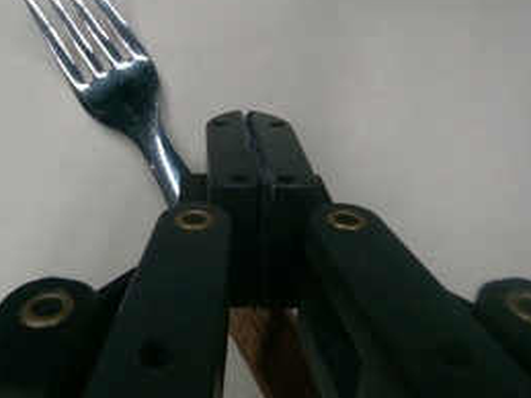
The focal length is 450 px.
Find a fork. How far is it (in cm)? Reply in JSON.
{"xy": [117, 87], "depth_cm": 13.0}
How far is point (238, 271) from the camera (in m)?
0.08
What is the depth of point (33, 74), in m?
0.14
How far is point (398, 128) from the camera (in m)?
0.11
